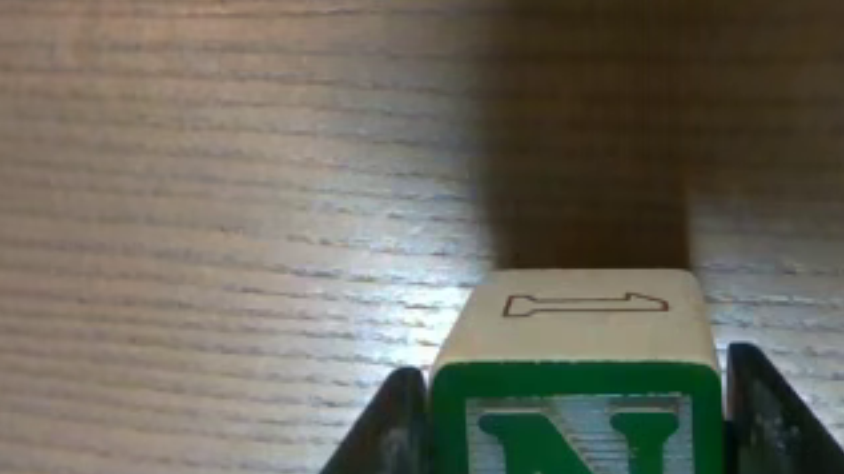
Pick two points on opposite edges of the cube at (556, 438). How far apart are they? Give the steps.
True span ≈ 2.8 cm
Opposite edges: (435, 438), (722, 438)
Span in the image = 722 - 435 = 287 px
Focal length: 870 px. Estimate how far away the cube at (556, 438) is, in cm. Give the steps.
Distance = focal length × true span / span in the image = 870 × 2.8 / 287 = 8.5 cm
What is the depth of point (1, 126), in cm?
13.5
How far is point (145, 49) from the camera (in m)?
0.131
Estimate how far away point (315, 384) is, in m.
0.135
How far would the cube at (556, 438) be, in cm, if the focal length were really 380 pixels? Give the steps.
Distance = focal length × true span / span in the image = 380 × 2.8 / 287 = 3.7 cm
